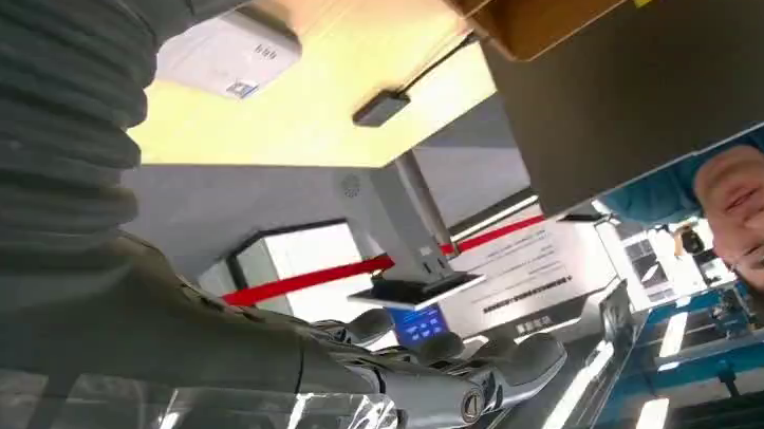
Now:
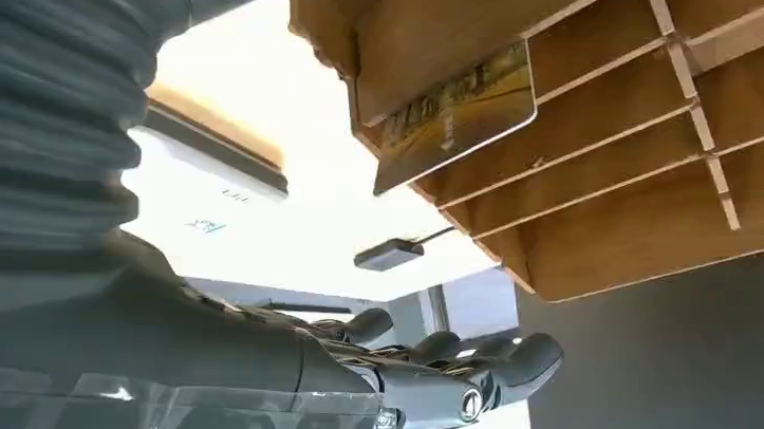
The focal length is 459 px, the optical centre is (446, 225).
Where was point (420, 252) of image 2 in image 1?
[407, 99]
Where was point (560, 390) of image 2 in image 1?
[545, 144]
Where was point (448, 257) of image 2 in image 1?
[432, 102]
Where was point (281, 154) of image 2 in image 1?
[290, 11]
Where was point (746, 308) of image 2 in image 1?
[664, 44]
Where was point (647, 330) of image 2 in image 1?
[598, 82]
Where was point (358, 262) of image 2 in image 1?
[357, 119]
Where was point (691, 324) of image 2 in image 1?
[628, 68]
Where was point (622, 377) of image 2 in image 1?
[586, 120]
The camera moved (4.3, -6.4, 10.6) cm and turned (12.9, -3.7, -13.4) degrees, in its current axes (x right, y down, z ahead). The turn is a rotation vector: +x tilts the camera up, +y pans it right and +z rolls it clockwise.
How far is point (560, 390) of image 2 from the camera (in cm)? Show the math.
Match in image 1: (545, 144)
Lens distortion: small
Corrected for the turn = (545, 144) rotated by (-12.9, 3.7, 13.4) degrees = (580, 276)
Parallax in y = 276 - 390 = -114 px
Pixels from centre = 276 - 225 = 51 px
Depth = (focal length * move down - pixels from centre * move ahead) / parallax = (459 * (-6.4) - 51 * 10.6) / (-114) = (-2937.6 - 540.6) / (-114) = -3478.2 / (-114) = 30.5 cm
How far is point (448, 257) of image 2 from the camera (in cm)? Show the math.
Match in image 1: (432, 102)
Lens distortion: small
Corrected for the turn = (432, 102) rotated by (-12.9, 3.7, 13.4) degrees = (478, 211)
Parallax in y = 211 - 257 = -46 px
Pixels from centre = 211 - 225 = -14 px
Depth = (focal length * move down - pixels from centre * move ahead) / parallax = (459 * (-6.4) - (-14) * 10.6) / (-46) = (-2937.6 - (-148.4)) / (-46) = -2789.2 / (-46) = 60.6 cm
